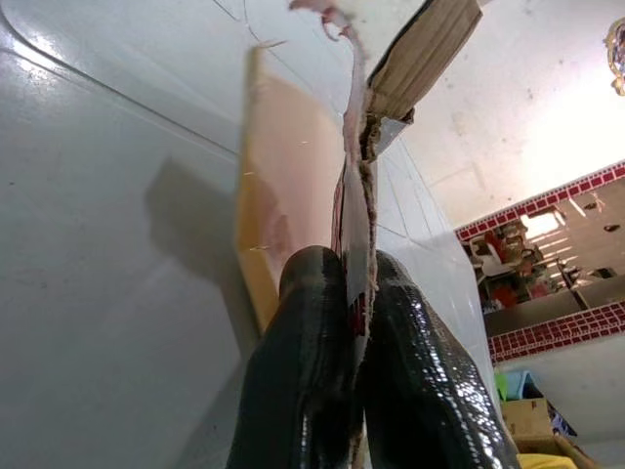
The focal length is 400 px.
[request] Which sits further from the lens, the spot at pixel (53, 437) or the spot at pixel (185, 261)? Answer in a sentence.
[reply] Between the spot at pixel (185, 261) and the spot at pixel (53, 437), the greater distance from the camera belongs to the spot at pixel (185, 261).
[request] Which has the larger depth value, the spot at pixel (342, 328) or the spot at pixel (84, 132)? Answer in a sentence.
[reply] Comparing how far the spot at pixel (342, 328) and the spot at pixel (84, 132) are from the camera, the farther is the spot at pixel (84, 132).
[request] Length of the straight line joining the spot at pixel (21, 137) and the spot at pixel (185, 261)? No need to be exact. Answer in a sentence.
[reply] The vector from the spot at pixel (21, 137) to the spot at pixel (185, 261) has a length of 48mm.
